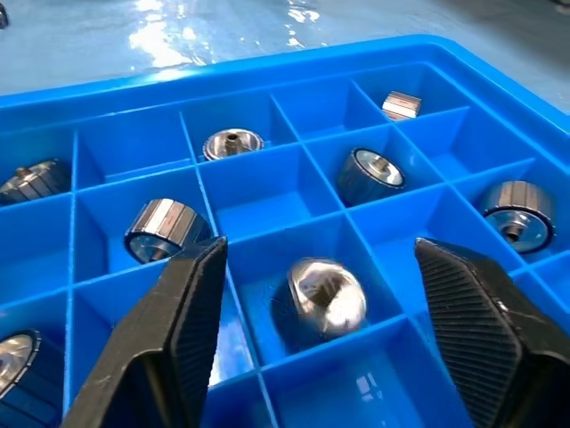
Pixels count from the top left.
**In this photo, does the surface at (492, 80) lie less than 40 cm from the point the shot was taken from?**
Yes

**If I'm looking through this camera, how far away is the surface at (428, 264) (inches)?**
Maybe 3.7 in.

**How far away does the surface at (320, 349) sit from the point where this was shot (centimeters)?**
Approximately 11.0 cm.

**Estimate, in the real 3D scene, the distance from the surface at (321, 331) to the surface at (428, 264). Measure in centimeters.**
Approximately 4.5 cm.

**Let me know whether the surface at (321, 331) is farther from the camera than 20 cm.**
No

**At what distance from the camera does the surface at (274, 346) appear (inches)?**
About 5.5 in from the camera.

